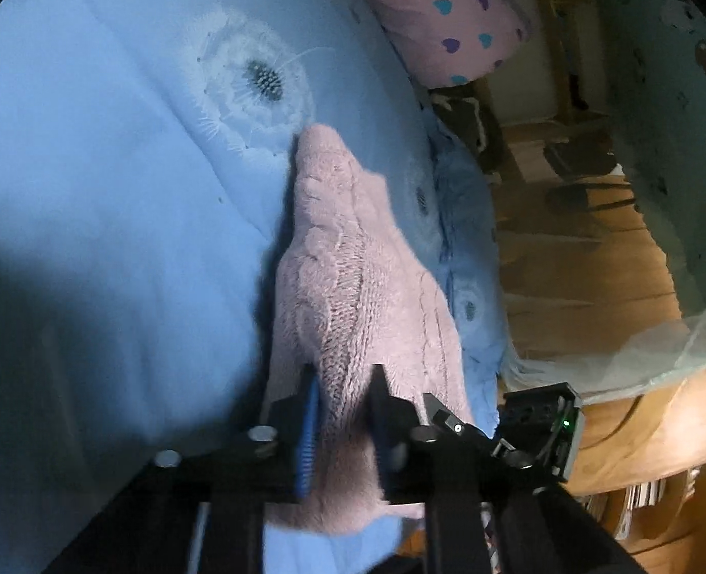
pink knit position in the image - (344,267)
the blue bedding at (88,205) depth value - 74 millimetres
straight-line distance the point at (145,249) to the point at (155,196) - 23 millimetres
range to the point at (469,315) - 606 millimetres
